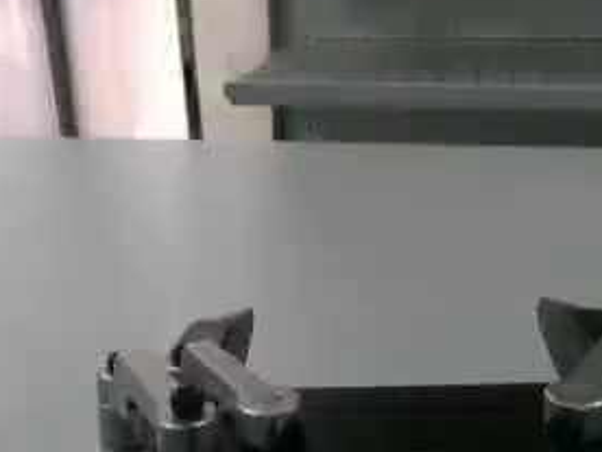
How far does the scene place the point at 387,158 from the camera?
608 mm

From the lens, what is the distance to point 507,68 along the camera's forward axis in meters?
1.215

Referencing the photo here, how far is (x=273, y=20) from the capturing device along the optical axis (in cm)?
152.9

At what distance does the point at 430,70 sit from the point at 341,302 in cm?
92.2

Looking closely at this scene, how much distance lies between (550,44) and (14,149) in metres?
1.051

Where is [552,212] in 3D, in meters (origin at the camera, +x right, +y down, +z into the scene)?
(0.170, -0.009, 0.473)

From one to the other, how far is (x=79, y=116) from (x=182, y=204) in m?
1.633

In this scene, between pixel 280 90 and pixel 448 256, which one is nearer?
pixel 448 256

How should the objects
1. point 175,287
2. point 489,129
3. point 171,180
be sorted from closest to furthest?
1. point 175,287
2. point 171,180
3. point 489,129

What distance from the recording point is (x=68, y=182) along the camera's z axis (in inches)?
23.33

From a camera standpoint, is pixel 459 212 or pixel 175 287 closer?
pixel 175 287

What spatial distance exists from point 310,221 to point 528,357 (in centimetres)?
20.2

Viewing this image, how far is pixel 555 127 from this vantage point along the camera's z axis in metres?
1.431

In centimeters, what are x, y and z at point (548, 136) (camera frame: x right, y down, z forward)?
(51.6, -18.5, 144.9)

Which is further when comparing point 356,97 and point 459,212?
point 356,97

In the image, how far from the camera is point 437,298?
378 millimetres

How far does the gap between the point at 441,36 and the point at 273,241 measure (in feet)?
3.712

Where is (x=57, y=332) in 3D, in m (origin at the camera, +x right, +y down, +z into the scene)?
(-0.118, 0.052, 0.375)

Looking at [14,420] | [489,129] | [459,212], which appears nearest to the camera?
[14,420]

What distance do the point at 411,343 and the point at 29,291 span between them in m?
0.216

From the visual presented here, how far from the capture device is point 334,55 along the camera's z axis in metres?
1.386

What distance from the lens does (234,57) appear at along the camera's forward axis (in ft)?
5.837

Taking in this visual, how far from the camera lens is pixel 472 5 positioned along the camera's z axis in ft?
4.686
